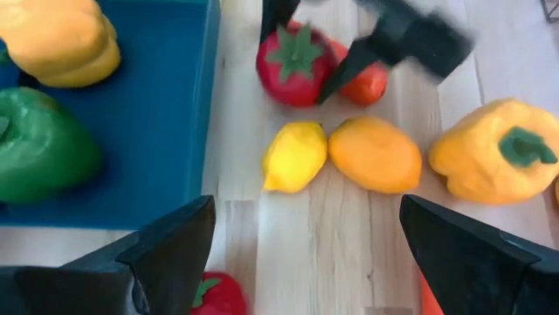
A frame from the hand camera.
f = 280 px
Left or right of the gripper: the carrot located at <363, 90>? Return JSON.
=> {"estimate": "right"}
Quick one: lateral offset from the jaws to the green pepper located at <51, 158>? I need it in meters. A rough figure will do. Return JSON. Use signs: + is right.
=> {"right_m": -0.17}
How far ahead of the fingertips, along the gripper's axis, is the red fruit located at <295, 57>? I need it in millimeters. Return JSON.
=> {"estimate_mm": 126}
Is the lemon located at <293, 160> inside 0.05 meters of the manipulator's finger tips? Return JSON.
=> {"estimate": false}
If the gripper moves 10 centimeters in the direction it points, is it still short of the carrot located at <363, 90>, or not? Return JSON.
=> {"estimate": true}
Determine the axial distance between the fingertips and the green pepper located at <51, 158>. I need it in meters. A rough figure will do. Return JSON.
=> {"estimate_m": 0.08}
